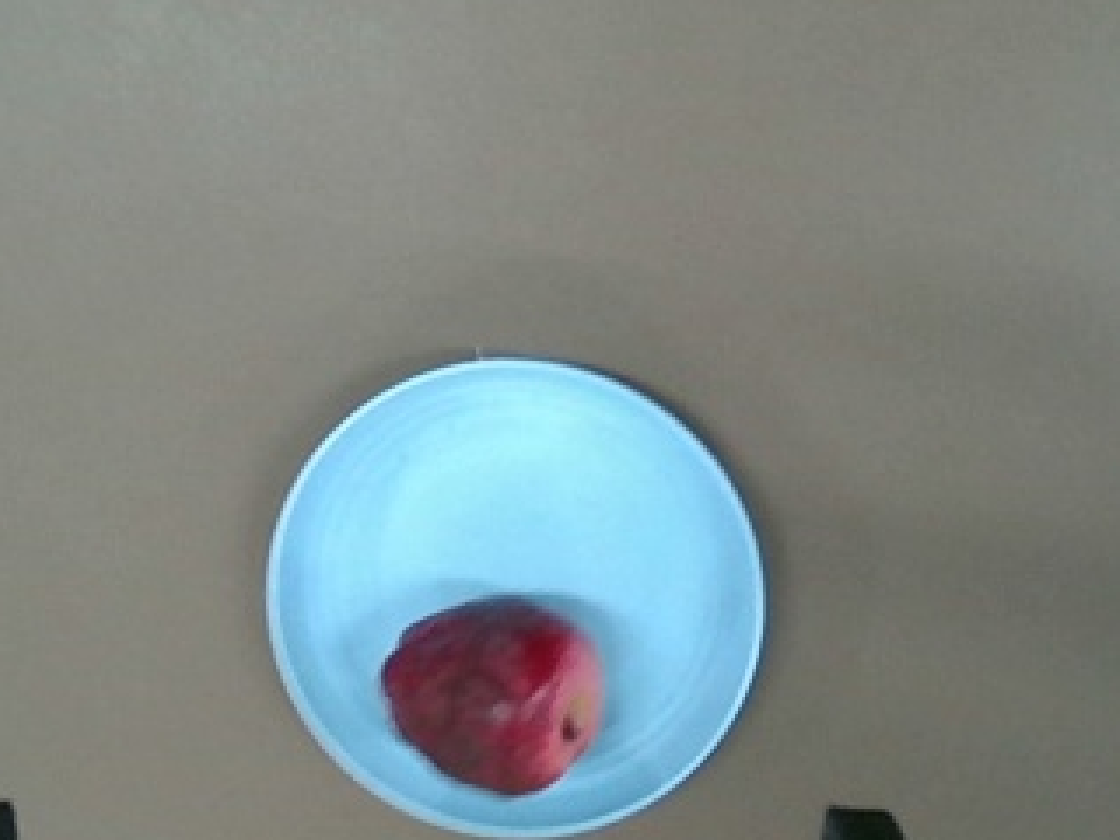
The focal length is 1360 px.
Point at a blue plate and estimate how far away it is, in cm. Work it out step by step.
Pixel: (512, 488)
Edge pixels: (267, 598), (764, 598)
Apparent size = 764 − 267 = 497 px
True size ≈ 20.0 cm
Distance from the camera = focal length × true size / apparent size = 1360 × 20.0 / 497 = 54.7 cm
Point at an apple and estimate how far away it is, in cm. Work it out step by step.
Pixel: (498, 691)
Edge pixels: (429, 620), (572, 763)
Apparent size = √((572 − 429)² + (763 − 620)²) = 202 px
True size ≈ 7.8 cm
Distance from the camera = focal length × true size / apparent size = 1360 × 7.8 / 202 = 52.5 cm
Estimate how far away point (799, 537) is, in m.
0.552
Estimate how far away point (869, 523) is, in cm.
54.9
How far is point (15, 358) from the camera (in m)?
0.571
